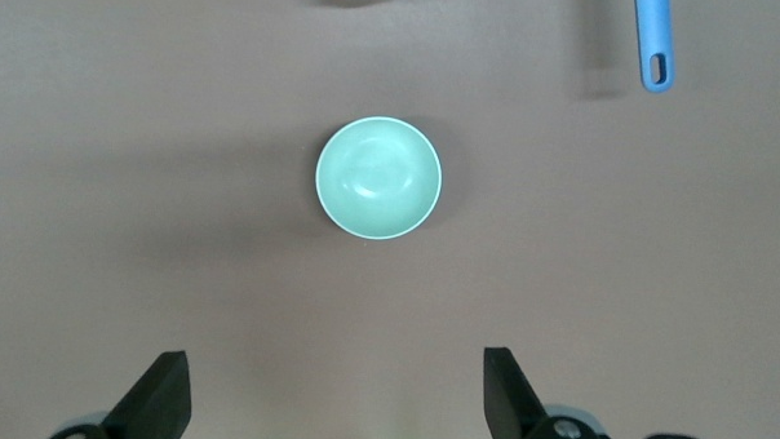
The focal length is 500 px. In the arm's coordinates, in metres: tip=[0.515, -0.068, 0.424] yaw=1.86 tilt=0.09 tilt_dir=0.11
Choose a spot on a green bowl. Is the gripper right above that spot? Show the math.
Green bowl: pixel (380, 168)
Going straight down, the gripper lands at: (362, 154)
Error right in the picture ~ 0.020 m
Error up in the picture ~ -0.016 m
Picture right, in the arm's axes = (cos(yaw), sin(yaw)) = (cos(1.86), sin(1.86)) = (-0.285, 0.958)
Picture up, in the arm's axes = (-sin(yaw), cos(yaw)) = (-0.958, -0.285)
Move = error right * picture right + error up * picture up = 0.020 * (-0.285, 0.958) + (-0.016) * (-0.958, -0.285) = (0.010, 0.024) m
Target = tip + move = (0.515, -0.068) + (0.010, 0.024) = (0.525, -0.044) m
Distance to move = sqrt(0.010**2 + 0.024**2) = 0.026 m
Lined up (within 0.02 m)? 0.026 >= 0.02, so no
